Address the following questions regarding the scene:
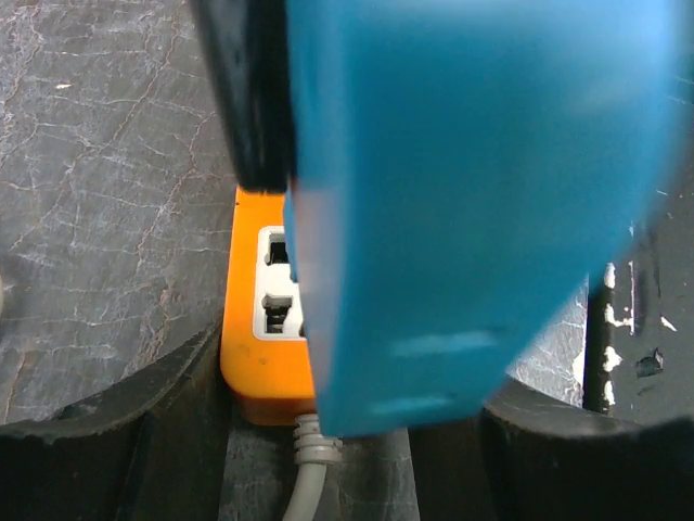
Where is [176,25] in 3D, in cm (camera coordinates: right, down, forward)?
(-8.0, -11.0, 21.4)

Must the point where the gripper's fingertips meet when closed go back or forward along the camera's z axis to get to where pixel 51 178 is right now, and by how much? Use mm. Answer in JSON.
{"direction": "forward", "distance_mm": 19}

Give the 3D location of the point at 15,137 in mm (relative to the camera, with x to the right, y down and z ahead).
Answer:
(-128, -48, 174)

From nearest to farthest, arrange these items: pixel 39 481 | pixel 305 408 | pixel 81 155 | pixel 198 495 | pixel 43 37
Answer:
pixel 39 481 < pixel 198 495 < pixel 305 408 < pixel 81 155 < pixel 43 37

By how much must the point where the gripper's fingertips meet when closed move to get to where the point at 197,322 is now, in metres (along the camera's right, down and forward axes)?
(-0.040, 0.001, 0.002)

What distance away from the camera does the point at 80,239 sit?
6.24 inches

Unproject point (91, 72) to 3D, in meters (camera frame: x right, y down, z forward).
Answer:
(-0.109, -0.080, 0.194)

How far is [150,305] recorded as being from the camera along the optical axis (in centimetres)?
15.1

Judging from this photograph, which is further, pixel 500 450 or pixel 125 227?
pixel 125 227

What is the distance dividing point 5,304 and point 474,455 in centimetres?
14.8

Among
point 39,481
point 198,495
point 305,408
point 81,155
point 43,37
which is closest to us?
point 39,481

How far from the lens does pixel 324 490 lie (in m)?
0.133

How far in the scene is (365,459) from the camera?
0.454 feet

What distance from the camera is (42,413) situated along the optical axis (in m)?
0.132

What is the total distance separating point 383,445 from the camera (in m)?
0.141

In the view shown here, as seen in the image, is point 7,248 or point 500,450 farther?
point 7,248

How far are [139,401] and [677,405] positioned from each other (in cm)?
16.8

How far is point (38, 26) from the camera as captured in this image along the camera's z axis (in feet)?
0.667

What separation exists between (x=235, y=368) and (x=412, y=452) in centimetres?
5.2

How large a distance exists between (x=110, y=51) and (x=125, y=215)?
8.8 cm

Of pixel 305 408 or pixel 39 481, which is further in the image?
pixel 305 408

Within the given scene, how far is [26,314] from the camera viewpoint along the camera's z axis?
14.4cm

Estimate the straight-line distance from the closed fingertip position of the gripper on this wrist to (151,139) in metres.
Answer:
0.102

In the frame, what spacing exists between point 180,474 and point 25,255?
4.48 inches

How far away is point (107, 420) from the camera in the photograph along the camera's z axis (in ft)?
0.220

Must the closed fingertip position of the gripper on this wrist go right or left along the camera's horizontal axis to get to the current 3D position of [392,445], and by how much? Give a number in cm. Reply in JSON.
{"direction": "right", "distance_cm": 2.2}

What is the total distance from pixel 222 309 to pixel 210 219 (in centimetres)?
3.6
